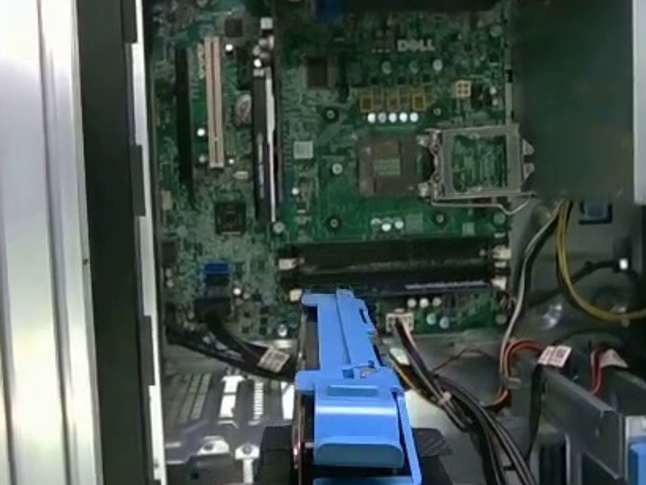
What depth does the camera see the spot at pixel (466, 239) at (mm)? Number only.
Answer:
441
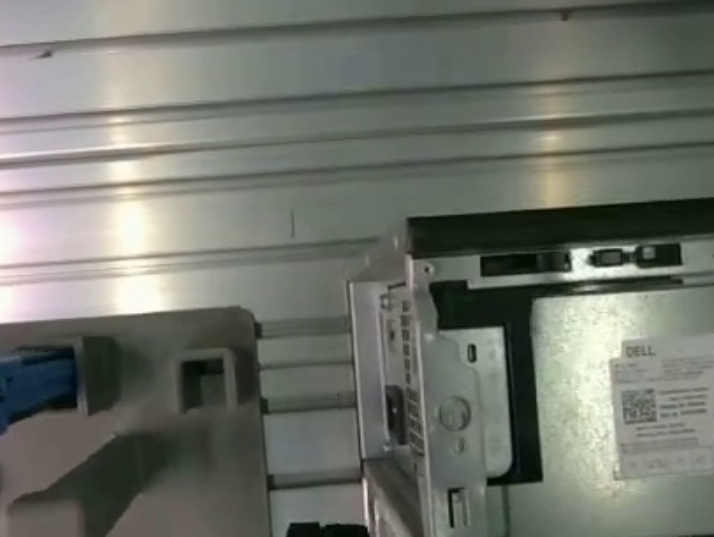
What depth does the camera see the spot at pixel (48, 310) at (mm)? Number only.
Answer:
356
